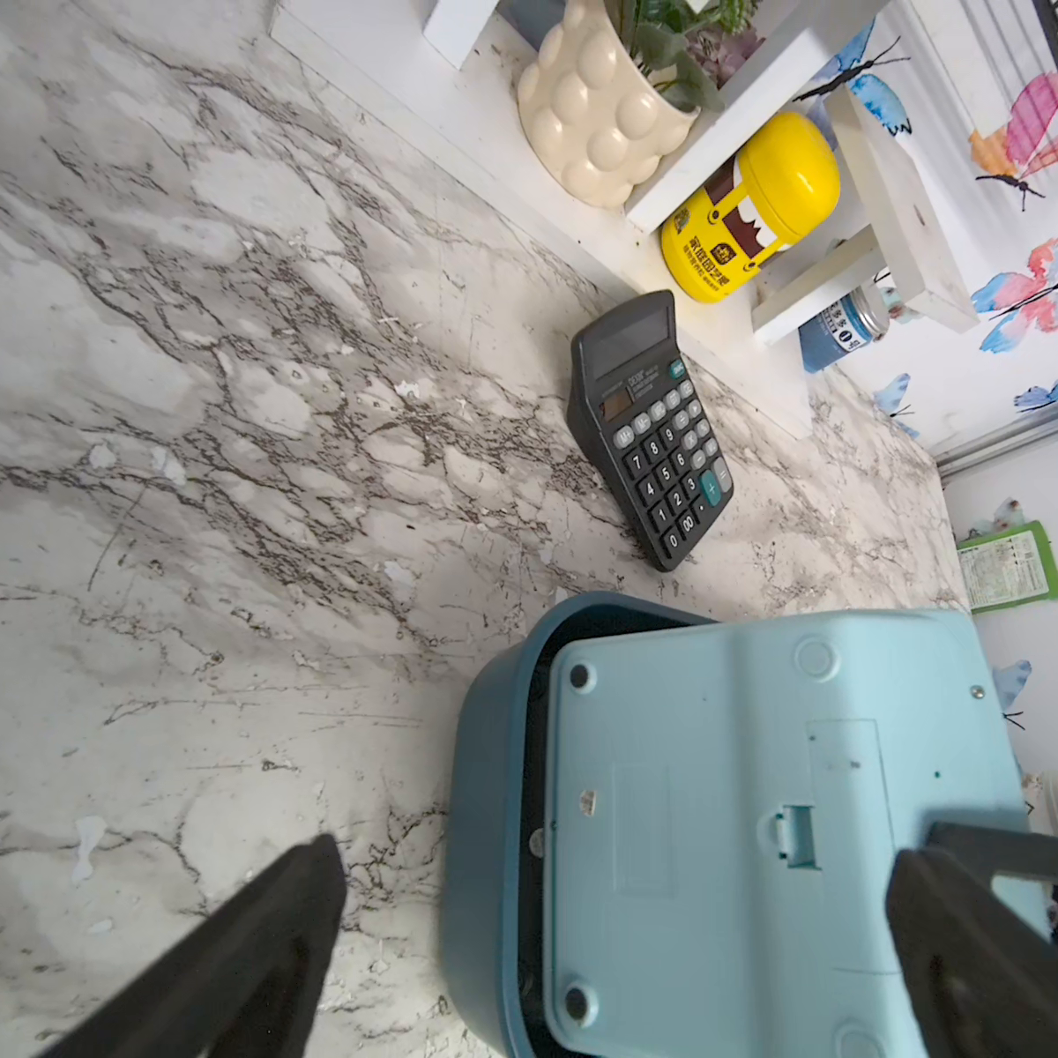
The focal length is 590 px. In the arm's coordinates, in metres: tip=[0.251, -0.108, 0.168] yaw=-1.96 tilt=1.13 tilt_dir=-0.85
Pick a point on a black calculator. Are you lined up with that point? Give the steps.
Black calculator: pixel (637, 416)
Going straight down, the gripper lands at: (290, 874)
Error right in the picture ≈ 0.135 m
Error up in the picture ≈ 0.228 m
Picture right, in the arm's axes = (cos(yaw), sin(yaw)) = (cos(-1.96), sin(-1.96)) = (-0.379, -0.925)
Picture up, in the arm's axes = (-sin(yaw), cos(yaw)) = (0.925, -0.379)
Move = error right × picture right + error up × picture up = 0.135 × (-0.379, -0.925) + 0.228 × (0.925, -0.379) = (0.160, -0.211) m
New position = tip + move = (0.251, -0.108) + (0.160, -0.211) = (0.411, -0.319) m
Length of the move = √(0.160² + (-0.211)²) = 0.265 m
Lined up (within 0.02 m)? 0.265 ≥ 0.02, so no
